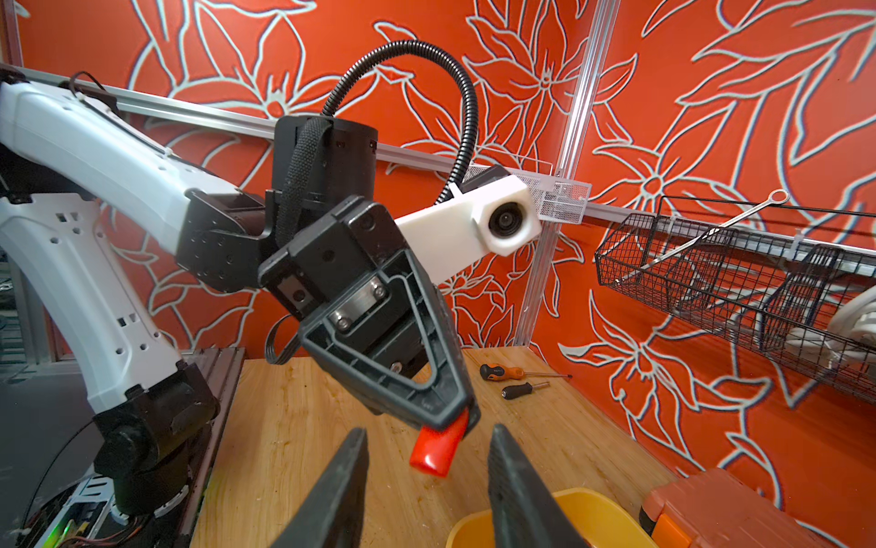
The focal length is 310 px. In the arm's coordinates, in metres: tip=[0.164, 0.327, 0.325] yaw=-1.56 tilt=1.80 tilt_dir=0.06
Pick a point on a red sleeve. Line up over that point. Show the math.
Red sleeve: at (436, 450)
Where the gripper would land: (426, 460)
Error right in the image ≈ 0.003 m
Error up in the image ≈ 0.003 m
Image right, in the arm's axes = (cos(yaw), sin(yaw)) = (cos(-1.56), sin(-1.56)) = (0.011, -1.000)
Image up, in the arm's axes = (-sin(yaw), cos(yaw)) = (1.000, 0.011)
Move = error right × image right + error up × image up = 0.003 × (0.011, -1.000) + 0.003 × (1.000, 0.011) = (0.003, -0.003) m
Goal = tip + move = (0.164, 0.327) + (0.003, -0.003) = (0.167, 0.324) m
Distance to move = √(0.003² + (-0.003)²) = 0.004 m
Lined up before moving (within 0.02 m)? 0.004 < 0.02, so yes
